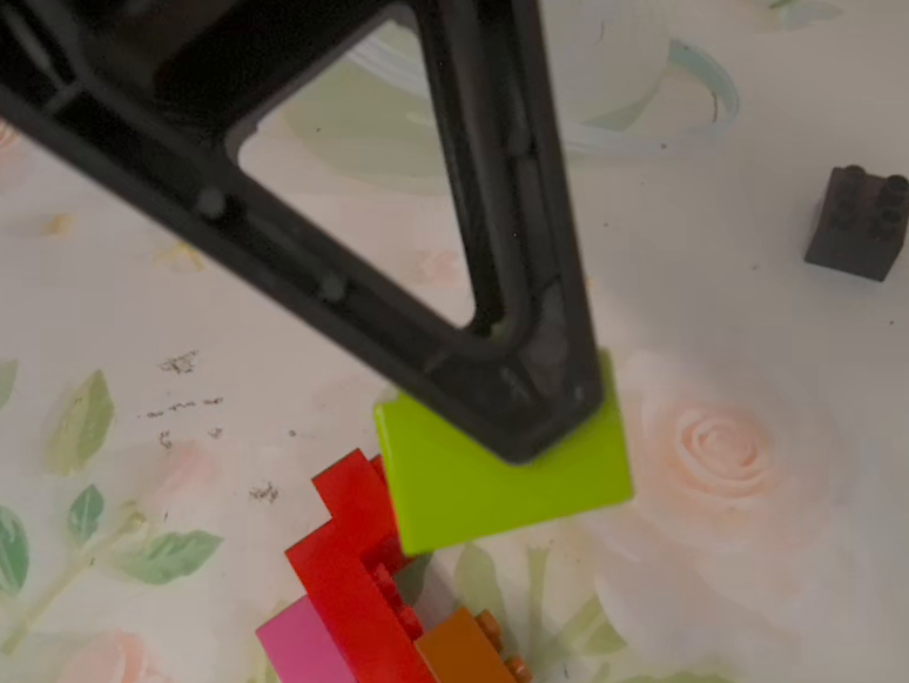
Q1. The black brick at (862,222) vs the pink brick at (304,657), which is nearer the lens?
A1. The pink brick

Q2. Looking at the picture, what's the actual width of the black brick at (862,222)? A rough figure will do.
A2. ~0.03 m

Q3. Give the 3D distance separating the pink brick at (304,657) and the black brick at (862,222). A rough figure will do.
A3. ~0.25 m

